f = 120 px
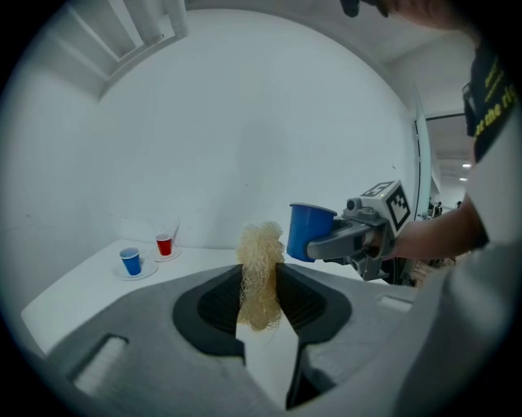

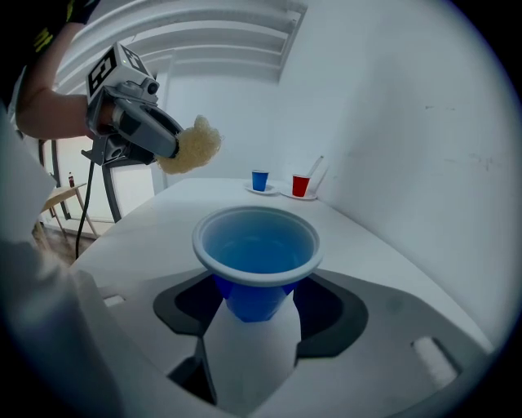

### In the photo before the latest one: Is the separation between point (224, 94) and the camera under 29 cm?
No

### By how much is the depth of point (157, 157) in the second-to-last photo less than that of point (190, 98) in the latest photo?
29.8 cm

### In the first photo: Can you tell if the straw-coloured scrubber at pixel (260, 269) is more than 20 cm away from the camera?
No

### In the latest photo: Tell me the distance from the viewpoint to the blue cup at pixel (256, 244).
9.6 cm

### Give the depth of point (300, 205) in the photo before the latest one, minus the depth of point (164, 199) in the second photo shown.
-19.7 cm

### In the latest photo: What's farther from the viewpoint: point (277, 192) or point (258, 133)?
Point (258, 133)

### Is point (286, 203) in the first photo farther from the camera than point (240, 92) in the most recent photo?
No

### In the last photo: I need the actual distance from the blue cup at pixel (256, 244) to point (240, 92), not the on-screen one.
118.7 cm

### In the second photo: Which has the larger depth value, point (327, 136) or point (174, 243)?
Point (327, 136)

